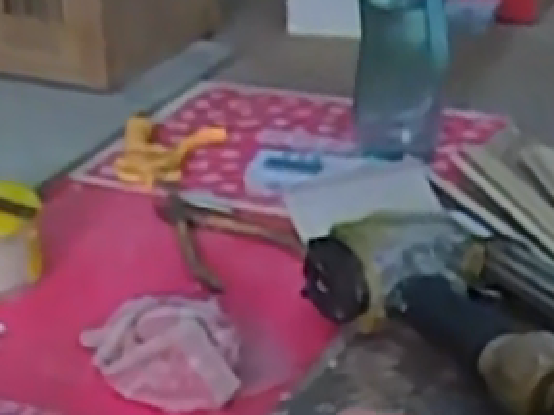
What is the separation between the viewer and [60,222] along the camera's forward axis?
90.7 cm

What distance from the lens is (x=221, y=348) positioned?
2.247ft

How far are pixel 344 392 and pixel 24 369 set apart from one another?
0.695 ft

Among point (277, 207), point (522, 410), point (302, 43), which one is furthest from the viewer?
point (302, 43)

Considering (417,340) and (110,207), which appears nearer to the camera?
(417,340)

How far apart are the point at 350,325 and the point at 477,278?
0.090 metres

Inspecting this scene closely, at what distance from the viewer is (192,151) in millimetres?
1047

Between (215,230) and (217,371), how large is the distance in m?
0.233

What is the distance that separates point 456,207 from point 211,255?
0.190 meters

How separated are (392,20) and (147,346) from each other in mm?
481

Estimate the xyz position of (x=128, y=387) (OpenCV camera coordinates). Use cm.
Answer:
(-9.0, 10.9, 68.0)

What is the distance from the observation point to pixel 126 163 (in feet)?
3.244

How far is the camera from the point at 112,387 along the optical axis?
68.6 centimetres

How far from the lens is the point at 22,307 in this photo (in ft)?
2.626

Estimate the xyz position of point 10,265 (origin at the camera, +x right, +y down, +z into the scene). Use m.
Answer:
(-0.188, 0.041, 0.789)

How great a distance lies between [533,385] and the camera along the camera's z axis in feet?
2.003

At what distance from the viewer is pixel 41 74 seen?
48.27 inches

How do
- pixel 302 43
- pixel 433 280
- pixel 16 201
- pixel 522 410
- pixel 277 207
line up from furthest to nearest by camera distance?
pixel 302 43 > pixel 277 207 > pixel 16 201 > pixel 433 280 > pixel 522 410

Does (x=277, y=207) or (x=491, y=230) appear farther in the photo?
(x=277, y=207)

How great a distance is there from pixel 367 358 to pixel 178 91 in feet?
2.016

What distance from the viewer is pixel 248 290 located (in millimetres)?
835

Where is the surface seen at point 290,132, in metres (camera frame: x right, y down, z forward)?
(0.013, -0.071, 1.079)

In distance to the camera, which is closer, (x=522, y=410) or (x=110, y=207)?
(x=522, y=410)
